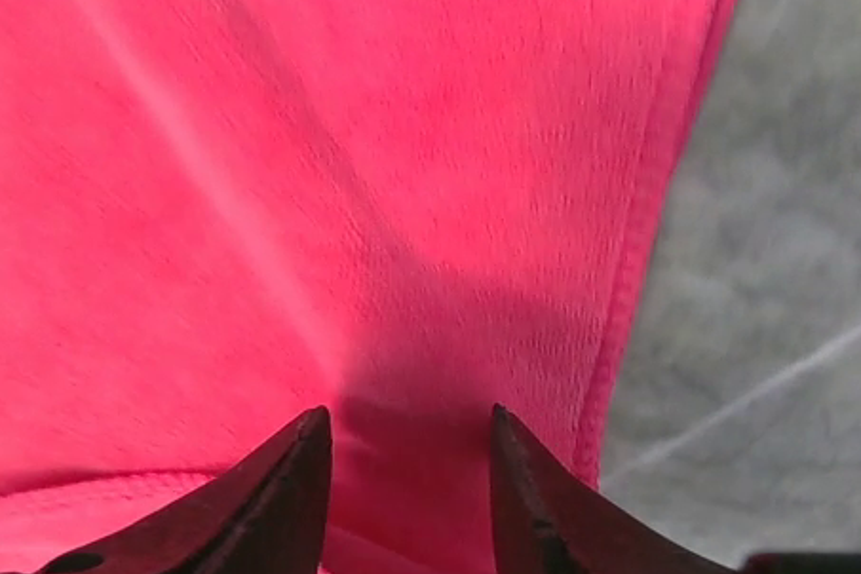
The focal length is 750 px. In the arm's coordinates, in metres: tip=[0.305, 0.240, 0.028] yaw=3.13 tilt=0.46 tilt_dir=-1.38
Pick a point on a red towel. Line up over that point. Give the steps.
Red towel: at (213, 160)
Spot straight below the gripper: (411, 408)
Gap right in the picture ≈ -0.036 m
Gap up in the picture ≈ 0.052 m
Picture right, in the arm's axes = (cos(yaw), sin(yaw)) = (cos(3.13), sin(3.13)) = (-1.000, 0.012)
Picture up, in the arm's axes = (-sin(yaw), cos(yaw)) = (-0.012, -1.000)
Move = gap right * picture right + gap up * picture up = -0.036 * (-1.000, 0.012) + 0.052 * (-0.012, -1.000) = (0.035, -0.052) m
New position = tip + move = (0.305, 0.240) + (0.035, -0.052) = (0.340, 0.188) m
Distance to move = sqrt(0.035^2 + (-0.052)^2) = 0.063 m
Already lined up (within 0.02 m)? 0.063 >= 0.02, so no
